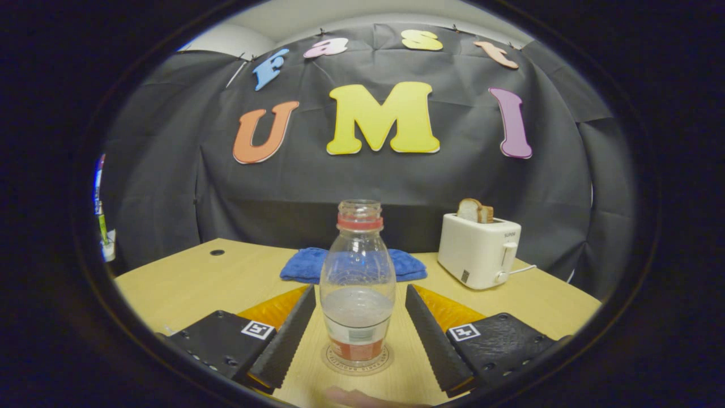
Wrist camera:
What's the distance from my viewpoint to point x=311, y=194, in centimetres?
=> 59.3 centimetres
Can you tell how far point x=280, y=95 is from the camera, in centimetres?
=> 61.9 centimetres
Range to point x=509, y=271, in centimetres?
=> 30.3 centimetres
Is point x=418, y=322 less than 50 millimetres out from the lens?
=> no
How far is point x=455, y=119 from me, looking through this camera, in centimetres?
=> 48.4 centimetres
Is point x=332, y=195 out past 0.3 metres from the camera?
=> yes
